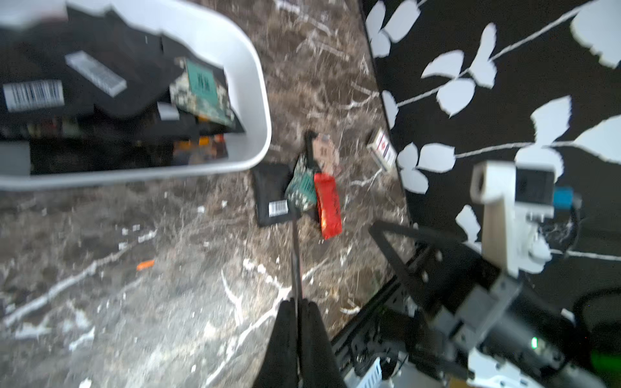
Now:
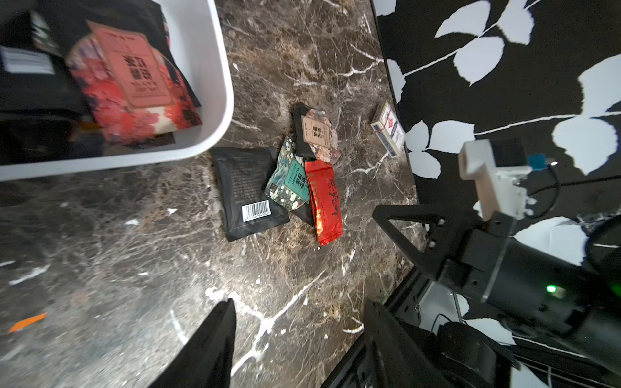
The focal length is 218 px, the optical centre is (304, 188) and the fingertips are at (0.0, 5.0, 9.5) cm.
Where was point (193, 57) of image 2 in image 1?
[242, 101]
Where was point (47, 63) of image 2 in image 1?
[176, 111]
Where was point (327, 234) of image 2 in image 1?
[329, 231]
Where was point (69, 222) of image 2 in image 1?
[167, 205]
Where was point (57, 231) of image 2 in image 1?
[161, 210]
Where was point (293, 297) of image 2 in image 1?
[302, 275]
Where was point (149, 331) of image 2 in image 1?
[208, 282]
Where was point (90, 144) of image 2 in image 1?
[183, 156]
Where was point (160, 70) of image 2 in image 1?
[226, 111]
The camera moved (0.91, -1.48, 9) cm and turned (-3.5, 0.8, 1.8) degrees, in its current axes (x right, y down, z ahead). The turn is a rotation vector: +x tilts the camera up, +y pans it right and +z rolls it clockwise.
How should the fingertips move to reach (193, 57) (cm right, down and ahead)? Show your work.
Match in image 1: (242, 101)
Lens distortion: small
Without the rotation = (242, 101) rotated by (3.5, -0.8, -1.8) degrees = (234, 87)
Shift in x = 234 - 193 = 41 px
Pixels from centre = 234 - 304 = -70 px
Depth = (focal length * move right - pixels from centre * move ahead) / shift = (218 * 0.91 - (-70) * 9) / 41 = (198.38 - (-630)) / 41 = 828.38 / 41 = 20.2 cm
Right of the camera ~ -10.3 cm
Down from the camera ~ -11.4 cm
From the fingertips = (right, down, depth) - fingertips = (-10.3, -11.4, 20.2) - (0.0, 5.0, 9.5) = (-10.3, -16.4, 10.7) cm
Between the fingers? no
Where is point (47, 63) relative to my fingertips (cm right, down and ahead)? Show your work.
Match in image 1: (176, 111)
Lens distortion: small
Without the rotation = (176, 111) rotated by (3.5, -0.8, -1.8) degrees = (166, 99)
Shift in x = 166 - 47 = 119 px
Pixels from centre = 166 - 304 = -138 px
Depth = (focal length * move right - pixels from centre * move ahead) / shift = (218 * 0.91 - (-138) * 9) / 119 = (198.38 - (-1242)) / 119 = 1440.38 / 119 = 12.1 cm
Right of the camera ~ -14.4 cm
Down from the camera ~ -6.6 cm
From the fingertips = (right, down, depth) - fingertips = (-14.4, -6.6, 12.1) - (0.0, 5.0, 9.5) = (-14.4, -11.6, 2.6) cm
Between the fingers? no
